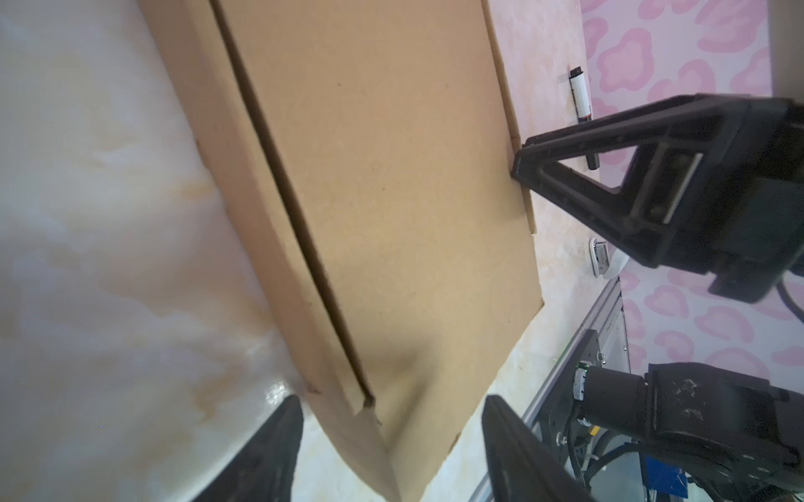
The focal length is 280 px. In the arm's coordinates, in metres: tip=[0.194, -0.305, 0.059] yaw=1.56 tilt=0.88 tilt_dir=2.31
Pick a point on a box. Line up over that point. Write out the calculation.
Box: at (341, 101)
Where the gripper would land: (384, 410)
Error right in the picture ≈ -0.020 m
Error up in the picture ≈ 0.094 m
Picture right, in the arm's axes = (cos(yaw), sin(yaw)) = (cos(1.56), sin(1.56)) = (0.011, 1.000)
Picture up, in the arm's axes = (-sin(yaw), cos(yaw)) = (-1.000, 0.011)
Move = error right × picture right + error up × picture up = -0.020 × (0.011, 1.000) + 0.094 × (-1.000, 0.011) = (-0.094, -0.019) m
Target = tip + move = (0.194, -0.305) + (-0.094, -0.019) = (0.100, -0.324) m
Distance to move = √((-0.094)² + (-0.019)²) = 0.096 m
Lined up before moving (within 0.02 m)? 0.096 ≥ 0.02, so no
